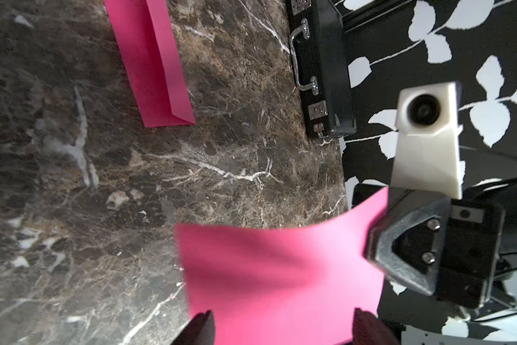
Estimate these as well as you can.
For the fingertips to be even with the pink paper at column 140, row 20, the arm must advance 19.3 cm.
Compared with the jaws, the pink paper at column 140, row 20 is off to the left.
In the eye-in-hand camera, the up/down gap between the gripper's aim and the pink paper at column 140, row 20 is 13.0 cm up.
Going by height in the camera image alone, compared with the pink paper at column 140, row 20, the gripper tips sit lower.
